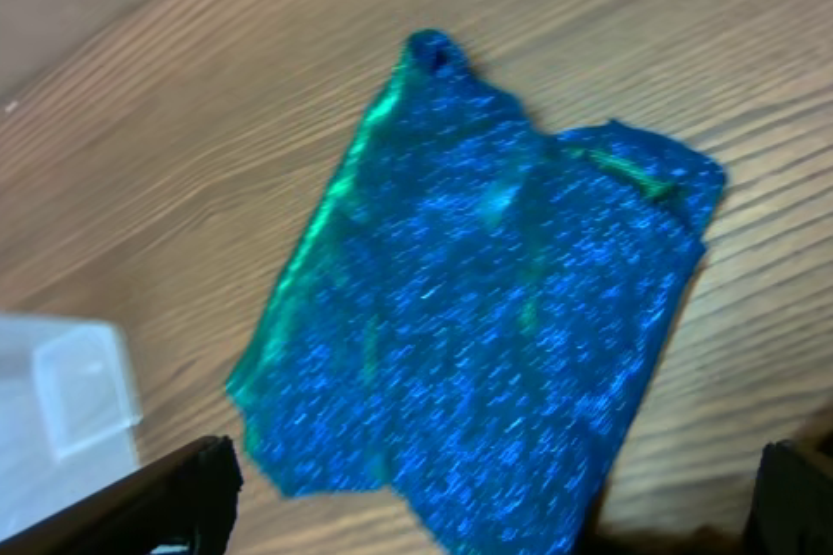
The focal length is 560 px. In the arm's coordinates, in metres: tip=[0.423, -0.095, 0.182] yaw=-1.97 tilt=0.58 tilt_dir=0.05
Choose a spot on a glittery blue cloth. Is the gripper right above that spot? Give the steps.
Glittery blue cloth: pixel (438, 380)
Spot straight below the gripper: (602, 369)
Gap right in the image ≈ -0.082 m
Gap up in the image ≈ -0.007 m
Image right, in the arm's axes = (cos(yaw), sin(yaw)) = (cos(-1.97), sin(-1.97)) = (-0.389, -0.921)
Image up, in the arm's axes = (-sin(yaw), cos(yaw)) = (0.921, -0.389)
Move = gap right · image right + gap up · image up = -0.082 · (-0.389, -0.921) + (-0.007) · (0.921, -0.389) = (0.025, 0.078) m
Target = tip + move = (0.423, -0.095) + (0.025, 0.078) = (0.448, -0.017) m
Distance to move = √(0.025² + 0.078²) = 0.082 m
Lined up (within 0.02 m)? 0.082 ≥ 0.02, so no
